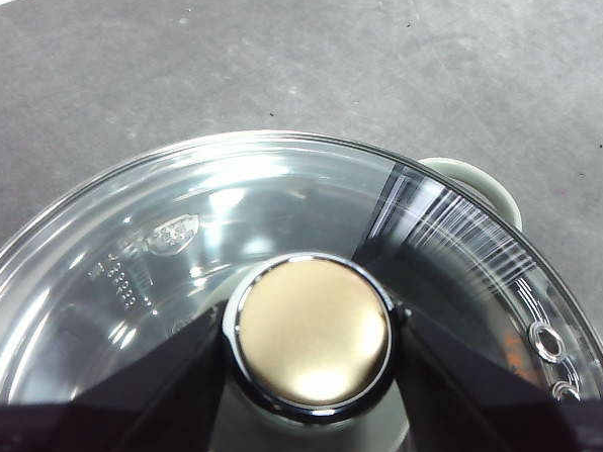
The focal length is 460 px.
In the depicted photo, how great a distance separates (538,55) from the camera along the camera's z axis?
527 mm

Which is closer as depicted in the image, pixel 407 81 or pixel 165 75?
pixel 165 75

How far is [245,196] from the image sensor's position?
203mm

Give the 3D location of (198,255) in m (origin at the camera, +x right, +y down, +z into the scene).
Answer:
(-0.045, 0.013, 0.204)

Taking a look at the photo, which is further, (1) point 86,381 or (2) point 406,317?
(1) point 86,381

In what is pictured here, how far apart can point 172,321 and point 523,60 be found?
19.63 inches

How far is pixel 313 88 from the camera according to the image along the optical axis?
1.487ft

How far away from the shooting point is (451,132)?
44.2cm

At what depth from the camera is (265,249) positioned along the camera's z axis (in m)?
0.21

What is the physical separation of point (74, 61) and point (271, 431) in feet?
1.40

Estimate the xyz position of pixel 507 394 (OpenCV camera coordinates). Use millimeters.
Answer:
(36, 29, 80)

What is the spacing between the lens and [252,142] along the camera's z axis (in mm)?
201

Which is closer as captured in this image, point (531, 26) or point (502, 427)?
point (502, 427)

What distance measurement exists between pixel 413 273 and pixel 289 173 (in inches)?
2.88

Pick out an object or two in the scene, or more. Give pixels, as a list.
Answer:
- clear lid [182, 231]

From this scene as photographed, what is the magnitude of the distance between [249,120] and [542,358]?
12.37 inches

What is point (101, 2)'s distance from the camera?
485mm

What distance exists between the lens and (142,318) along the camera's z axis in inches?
7.77
